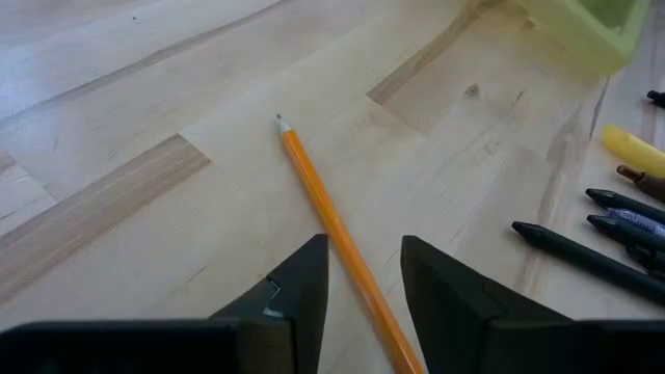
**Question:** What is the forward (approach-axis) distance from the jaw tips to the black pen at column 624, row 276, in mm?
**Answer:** Looking down the gripper's axis, the fingertips are behind the black pen at column 624, row 276 by 44 mm.

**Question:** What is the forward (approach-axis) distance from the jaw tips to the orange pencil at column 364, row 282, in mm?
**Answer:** Looking down the gripper's axis, the fingertips are behind the orange pencil at column 364, row 282 by 18 mm.

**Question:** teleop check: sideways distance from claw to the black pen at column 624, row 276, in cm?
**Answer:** For the fingers to line up with the black pen at column 624, row 276, the hand should shift 13.3 cm to the right.

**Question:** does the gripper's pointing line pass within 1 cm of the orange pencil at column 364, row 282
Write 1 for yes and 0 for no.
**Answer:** 0

